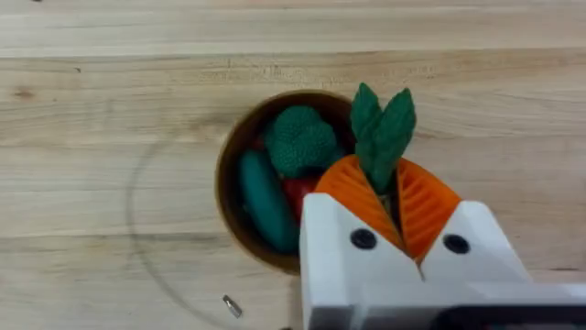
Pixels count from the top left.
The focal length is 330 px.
Query: Estimate, in the real 3D scene, the distance from point (278, 109) to point (253, 27). Reply in plain English.
Result: approx 112 mm
Query: Does point (423, 158) sit beyond the 100 mm mark from the camera? Return a boolean.
Result: True
Query: Depth reading at point (158, 224)? Reply in plain English.
Result: Somewhere near 322 mm.
